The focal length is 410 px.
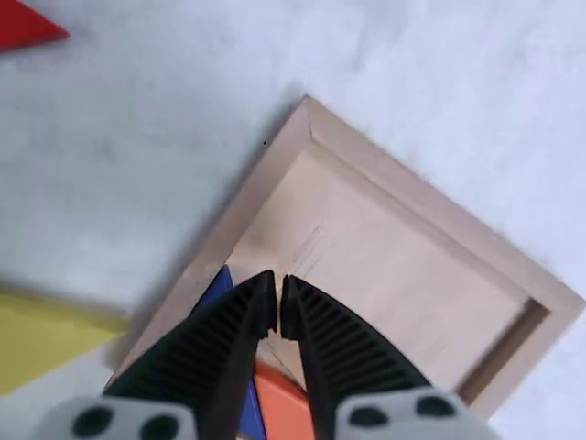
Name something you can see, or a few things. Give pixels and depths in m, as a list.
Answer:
- square wooden tray [276, 175]: 0.138 m

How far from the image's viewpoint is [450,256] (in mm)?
148

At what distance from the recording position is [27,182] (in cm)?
13.6

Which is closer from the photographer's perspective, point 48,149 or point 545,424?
point 48,149

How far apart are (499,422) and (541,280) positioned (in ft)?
0.20

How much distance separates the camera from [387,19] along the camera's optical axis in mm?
131

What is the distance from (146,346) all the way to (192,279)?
0.098 ft

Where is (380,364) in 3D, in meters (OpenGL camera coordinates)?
(0.017, -0.031, -0.089)

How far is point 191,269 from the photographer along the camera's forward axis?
142 millimetres

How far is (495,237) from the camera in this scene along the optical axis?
0.15m

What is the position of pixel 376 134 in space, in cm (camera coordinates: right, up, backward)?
(2.5, 2.9, -13.8)

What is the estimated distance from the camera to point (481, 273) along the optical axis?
15.0 cm

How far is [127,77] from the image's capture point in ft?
0.43

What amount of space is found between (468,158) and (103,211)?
12.5cm

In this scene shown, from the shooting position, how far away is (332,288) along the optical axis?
0.489 feet

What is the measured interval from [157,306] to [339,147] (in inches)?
3.35

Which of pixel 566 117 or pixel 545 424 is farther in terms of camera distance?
pixel 545 424
